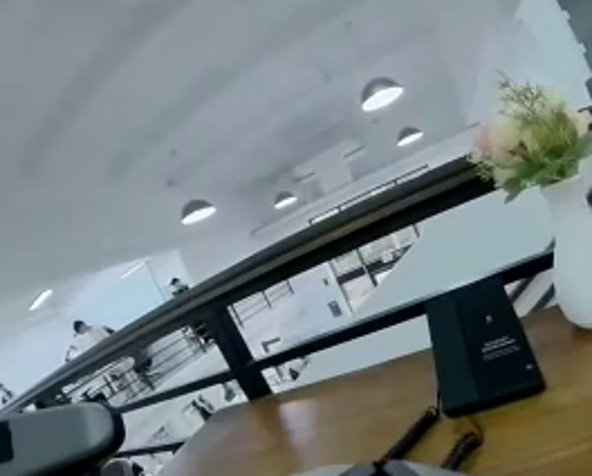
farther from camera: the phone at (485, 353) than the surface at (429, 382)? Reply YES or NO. NO
